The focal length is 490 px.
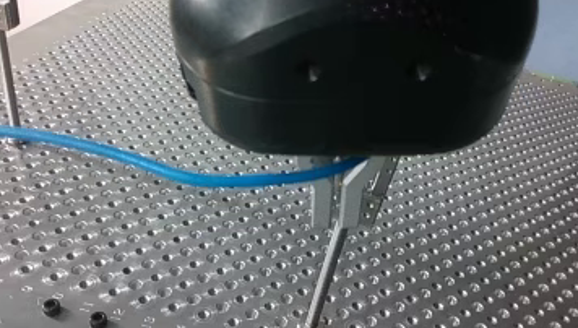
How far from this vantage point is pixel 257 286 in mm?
346

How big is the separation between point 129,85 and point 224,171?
183 mm

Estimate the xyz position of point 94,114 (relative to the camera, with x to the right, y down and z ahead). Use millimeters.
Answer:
(-190, -48, 491)

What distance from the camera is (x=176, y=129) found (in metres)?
0.497

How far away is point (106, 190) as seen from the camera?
40.3 centimetres

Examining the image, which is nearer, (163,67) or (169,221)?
(169,221)

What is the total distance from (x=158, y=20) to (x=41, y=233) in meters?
0.454

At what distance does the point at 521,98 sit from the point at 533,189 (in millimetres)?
251

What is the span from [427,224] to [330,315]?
14.9 cm

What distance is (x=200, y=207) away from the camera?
1.340ft

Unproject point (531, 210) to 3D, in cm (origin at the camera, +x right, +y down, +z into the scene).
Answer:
(24.1, 4.6, 48.5)

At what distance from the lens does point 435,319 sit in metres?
0.349

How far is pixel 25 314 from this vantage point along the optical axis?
297 millimetres

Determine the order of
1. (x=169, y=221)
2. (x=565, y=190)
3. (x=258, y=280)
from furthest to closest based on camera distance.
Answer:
1. (x=565, y=190)
2. (x=169, y=221)
3. (x=258, y=280)

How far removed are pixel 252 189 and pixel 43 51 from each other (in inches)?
13.00

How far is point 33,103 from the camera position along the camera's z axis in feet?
1.609

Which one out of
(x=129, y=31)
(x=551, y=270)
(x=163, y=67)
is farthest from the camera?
(x=129, y=31)

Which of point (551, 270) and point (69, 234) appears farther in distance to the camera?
point (551, 270)

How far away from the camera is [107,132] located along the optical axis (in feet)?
1.547

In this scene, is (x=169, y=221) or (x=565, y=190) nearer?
(x=169, y=221)

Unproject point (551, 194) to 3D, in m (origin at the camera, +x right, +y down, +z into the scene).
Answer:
(0.276, 0.032, 0.516)

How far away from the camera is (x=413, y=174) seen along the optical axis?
19.72 inches

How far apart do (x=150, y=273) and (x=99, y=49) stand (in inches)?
14.70
